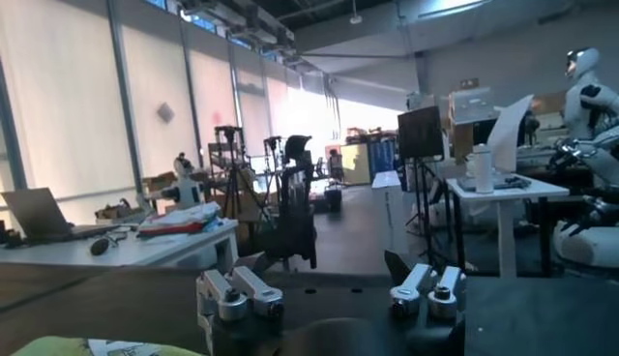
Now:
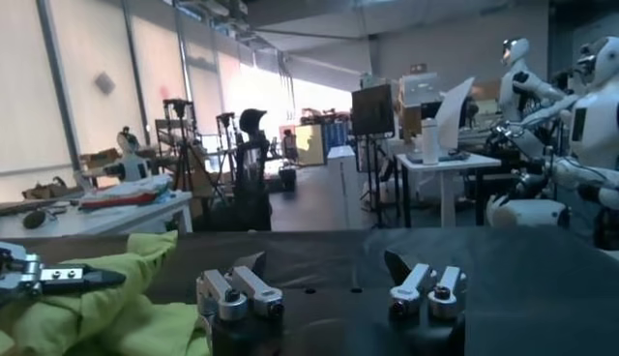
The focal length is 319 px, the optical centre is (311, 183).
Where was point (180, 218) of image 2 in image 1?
[227, 245]
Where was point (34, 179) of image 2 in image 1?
[104, 201]
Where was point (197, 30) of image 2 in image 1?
[248, 58]
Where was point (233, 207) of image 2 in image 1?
[278, 231]
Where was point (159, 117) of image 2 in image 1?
[211, 141]
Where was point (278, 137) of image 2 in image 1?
[323, 157]
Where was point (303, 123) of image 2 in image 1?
[348, 142]
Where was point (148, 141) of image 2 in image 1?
[201, 164]
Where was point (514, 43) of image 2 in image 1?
[580, 54]
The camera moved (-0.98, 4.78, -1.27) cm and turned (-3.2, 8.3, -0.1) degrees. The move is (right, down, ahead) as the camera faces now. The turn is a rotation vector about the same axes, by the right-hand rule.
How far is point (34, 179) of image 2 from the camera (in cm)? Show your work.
In image 1: (104, 201)
Lens distortion: small
Corrected for the turn = (104, 201) rotated by (3.2, -8.3, 0.1) degrees = (31, 184)
Disparity in y = 184 - 179 = 5 px, too small to triangulate
Depth by eye ≈ 342.7 cm
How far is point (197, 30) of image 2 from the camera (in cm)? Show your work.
In image 1: (248, 58)
Lens distortion: small
Corrected for the turn = (248, 58) rotated by (3.2, -8.3, 0.1) degrees = (196, 31)
Disparity in x = 196 - 197 = -1 px, too small to triangulate
Depth by eye ≈ 590.2 cm
